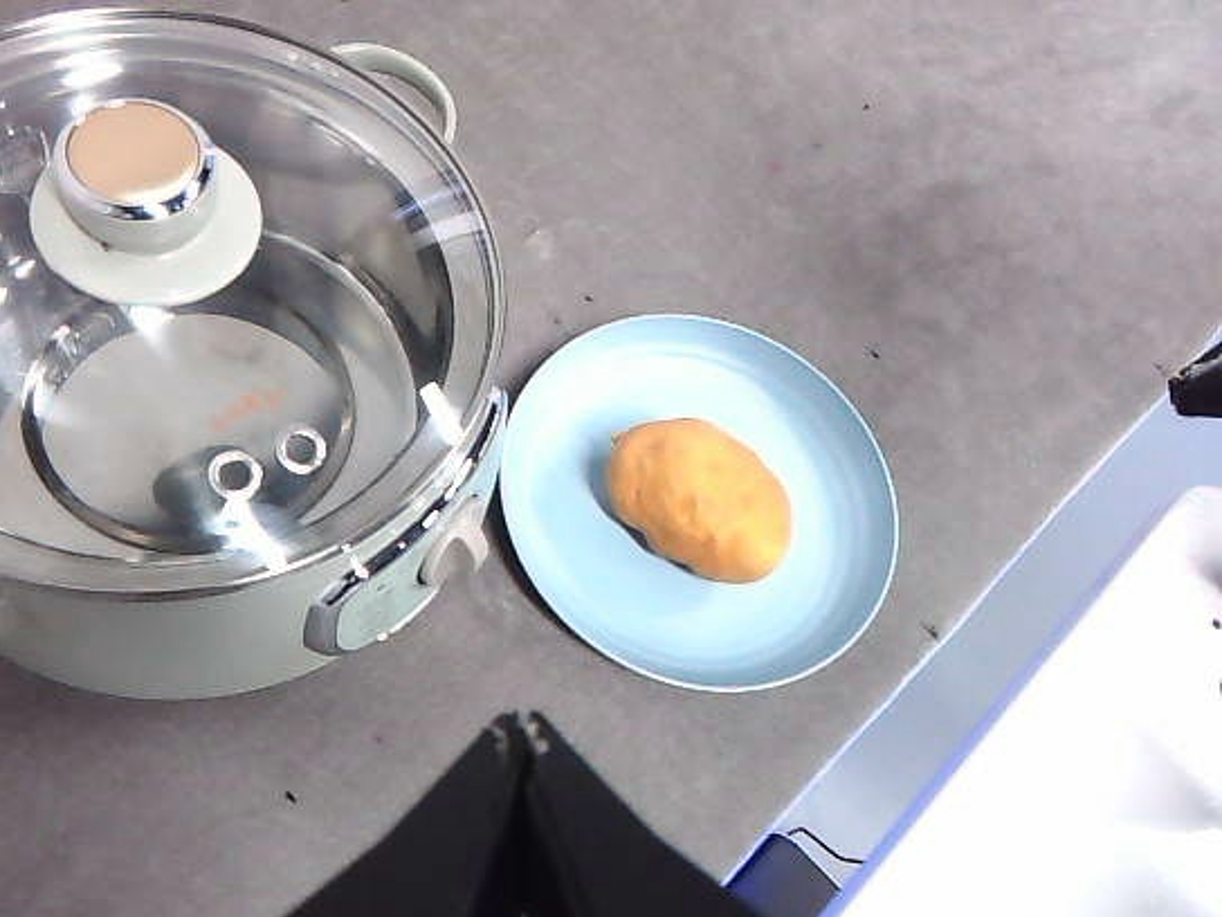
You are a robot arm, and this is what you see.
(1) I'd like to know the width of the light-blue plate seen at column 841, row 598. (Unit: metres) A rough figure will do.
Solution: around 0.20 m
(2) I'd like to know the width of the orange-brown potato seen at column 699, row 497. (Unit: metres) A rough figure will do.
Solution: around 0.06 m
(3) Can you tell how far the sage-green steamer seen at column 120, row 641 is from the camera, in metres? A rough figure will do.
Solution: around 0.34 m
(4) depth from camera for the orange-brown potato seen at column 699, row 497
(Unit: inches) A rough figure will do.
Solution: around 18 in
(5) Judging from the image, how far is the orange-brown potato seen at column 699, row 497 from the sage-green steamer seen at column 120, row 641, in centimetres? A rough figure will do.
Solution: around 25 cm
